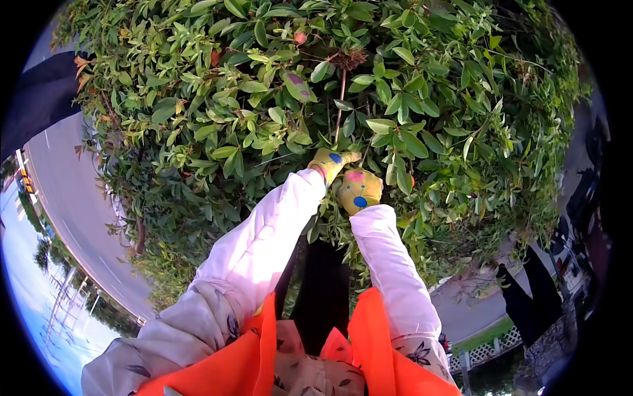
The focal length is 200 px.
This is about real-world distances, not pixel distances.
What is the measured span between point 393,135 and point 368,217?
0.473 feet

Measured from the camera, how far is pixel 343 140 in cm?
43.3

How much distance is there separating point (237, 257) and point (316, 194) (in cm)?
17.5

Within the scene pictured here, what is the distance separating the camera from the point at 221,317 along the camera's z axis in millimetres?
168

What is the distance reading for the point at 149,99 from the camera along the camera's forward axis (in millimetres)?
299

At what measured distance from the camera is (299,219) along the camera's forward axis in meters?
0.324

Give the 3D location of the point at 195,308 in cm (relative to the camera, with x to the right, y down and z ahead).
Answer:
(-11.4, 11.7, 15.9)

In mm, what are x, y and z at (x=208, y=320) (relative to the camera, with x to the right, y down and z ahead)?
(-98, 126, 154)

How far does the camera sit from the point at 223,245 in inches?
9.38

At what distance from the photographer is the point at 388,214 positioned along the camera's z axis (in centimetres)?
34.2

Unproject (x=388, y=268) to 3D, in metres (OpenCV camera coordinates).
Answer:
(0.134, 0.123, 0.299)

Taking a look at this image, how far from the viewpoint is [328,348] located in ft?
1.098

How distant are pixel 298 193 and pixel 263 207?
2.43 inches

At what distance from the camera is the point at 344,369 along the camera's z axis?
19.5 cm

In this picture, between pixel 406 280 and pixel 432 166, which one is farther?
pixel 432 166

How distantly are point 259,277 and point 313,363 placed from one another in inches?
5.58

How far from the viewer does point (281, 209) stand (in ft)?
0.954

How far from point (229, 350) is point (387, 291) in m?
0.251

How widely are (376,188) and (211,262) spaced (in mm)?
314
